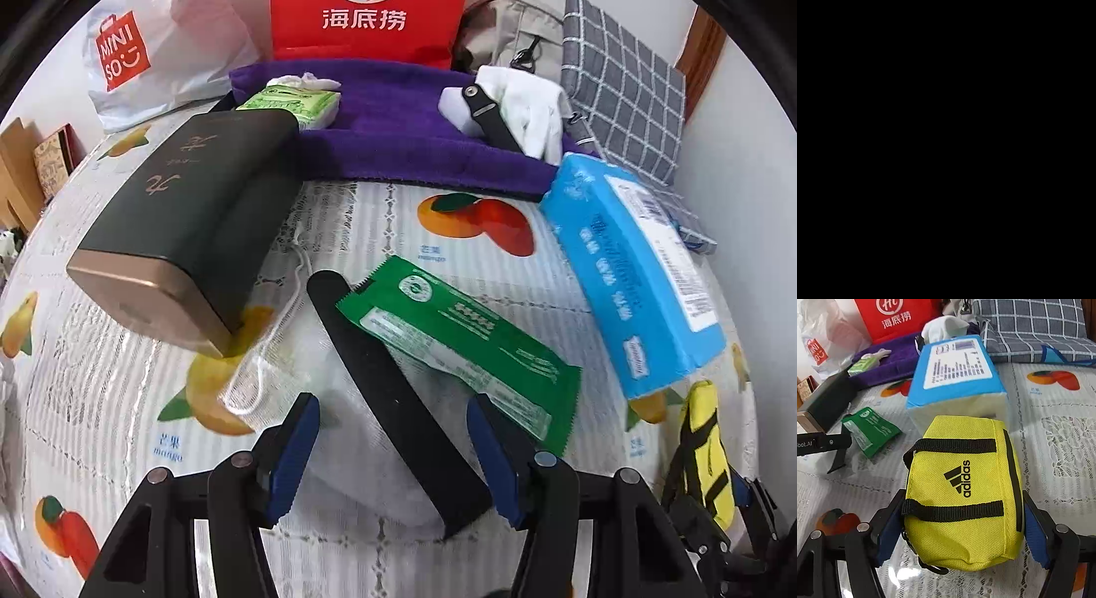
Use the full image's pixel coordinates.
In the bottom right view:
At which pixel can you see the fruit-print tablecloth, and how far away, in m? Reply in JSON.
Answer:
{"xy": [1087, 451], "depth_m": 0.133}

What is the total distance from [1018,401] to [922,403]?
4.78 inches

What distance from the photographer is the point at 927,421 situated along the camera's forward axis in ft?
0.520

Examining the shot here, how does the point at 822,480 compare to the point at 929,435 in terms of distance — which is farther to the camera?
the point at 822,480

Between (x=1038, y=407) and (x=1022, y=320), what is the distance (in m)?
0.261

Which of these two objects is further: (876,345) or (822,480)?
(876,345)

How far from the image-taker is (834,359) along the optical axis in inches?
17.11

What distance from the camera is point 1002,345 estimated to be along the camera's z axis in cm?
25.2

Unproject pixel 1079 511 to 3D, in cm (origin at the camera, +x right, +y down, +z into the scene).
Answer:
(10.5, 5.2, 10.6)

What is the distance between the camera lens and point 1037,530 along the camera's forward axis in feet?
0.233

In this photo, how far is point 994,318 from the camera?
29.7cm

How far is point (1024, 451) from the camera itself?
15.4cm

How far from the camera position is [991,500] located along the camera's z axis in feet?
0.320

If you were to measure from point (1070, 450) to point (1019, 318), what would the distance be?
1.065 feet

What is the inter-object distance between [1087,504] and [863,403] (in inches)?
14.09

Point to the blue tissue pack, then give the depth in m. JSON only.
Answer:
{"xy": [956, 377], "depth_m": 0.153}

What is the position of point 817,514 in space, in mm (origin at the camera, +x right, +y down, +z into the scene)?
(-167, 83, 170)

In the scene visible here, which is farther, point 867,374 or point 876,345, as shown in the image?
point 876,345

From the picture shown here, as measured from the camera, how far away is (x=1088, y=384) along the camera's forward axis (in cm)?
18.7

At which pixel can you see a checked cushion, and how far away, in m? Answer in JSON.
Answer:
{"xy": [1028, 306], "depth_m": 0.264}
